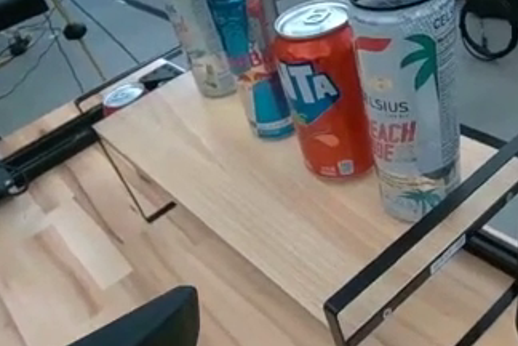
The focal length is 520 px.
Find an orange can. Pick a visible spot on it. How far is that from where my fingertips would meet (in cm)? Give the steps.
Where the fingertips would meet: at (365, 302), depth ≈ 10.9 cm
Orange can: at (314, 50), depth ≈ 33.1 cm
Ahead = object depth − fingertip depth = 33.1 − 10.9 = 22.2 cm
Right of the fingertips ≈ -1.1 cm
Down from the fingertips ≈ -12.3 cm
Distance = √(ahead² + right² + down²) = √(22.2² + (-1.1)² + (-12.3)²) = 25.4 cm
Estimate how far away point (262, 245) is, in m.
0.377
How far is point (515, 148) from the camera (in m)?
0.347
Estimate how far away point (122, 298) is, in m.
0.570
